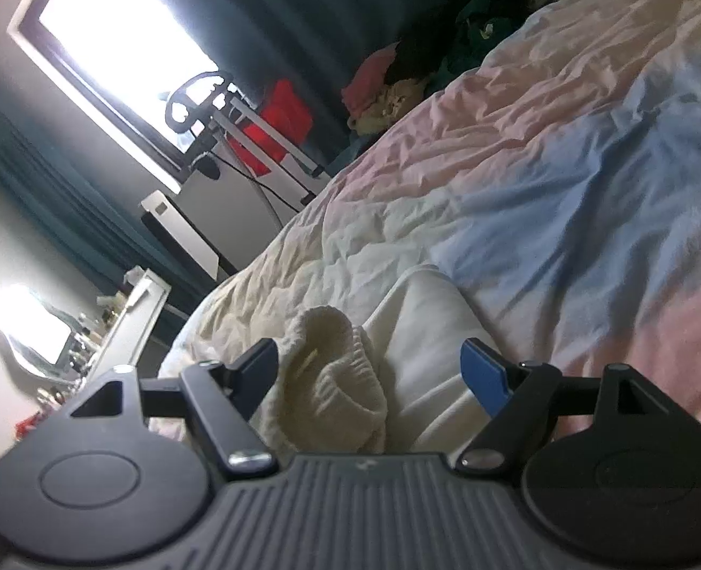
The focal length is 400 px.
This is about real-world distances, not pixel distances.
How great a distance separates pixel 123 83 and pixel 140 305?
110.8cm

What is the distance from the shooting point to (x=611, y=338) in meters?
0.20

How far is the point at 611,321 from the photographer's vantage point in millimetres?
201

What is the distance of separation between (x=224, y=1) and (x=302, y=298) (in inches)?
55.91

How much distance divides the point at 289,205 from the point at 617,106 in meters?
1.19

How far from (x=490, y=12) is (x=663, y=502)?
1.34 meters

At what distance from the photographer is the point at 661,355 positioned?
0.16 m

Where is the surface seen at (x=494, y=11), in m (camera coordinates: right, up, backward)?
(0.440, 0.839, -0.956)

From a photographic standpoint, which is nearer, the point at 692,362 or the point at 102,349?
the point at 692,362

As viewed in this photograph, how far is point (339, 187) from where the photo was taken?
63.8 centimetres

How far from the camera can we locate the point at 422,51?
3.733 feet

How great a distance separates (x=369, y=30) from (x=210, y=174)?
3.245 ft

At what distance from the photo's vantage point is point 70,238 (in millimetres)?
1793

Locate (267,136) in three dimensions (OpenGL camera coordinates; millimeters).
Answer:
(-294, 508, -1290)

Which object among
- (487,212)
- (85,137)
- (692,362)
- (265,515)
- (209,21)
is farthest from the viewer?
(85,137)

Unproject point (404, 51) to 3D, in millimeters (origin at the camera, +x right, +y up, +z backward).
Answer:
(182, 808, -1204)

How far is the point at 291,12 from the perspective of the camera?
1.31 m

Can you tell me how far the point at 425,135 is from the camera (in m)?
0.53

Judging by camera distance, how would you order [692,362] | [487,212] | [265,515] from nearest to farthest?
[265,515] < [692,362] < [487,212]

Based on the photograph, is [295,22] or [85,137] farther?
[85,137]

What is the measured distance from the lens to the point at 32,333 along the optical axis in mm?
1460

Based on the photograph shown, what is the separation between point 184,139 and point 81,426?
2.07 meters

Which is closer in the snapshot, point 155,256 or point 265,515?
point 265,515
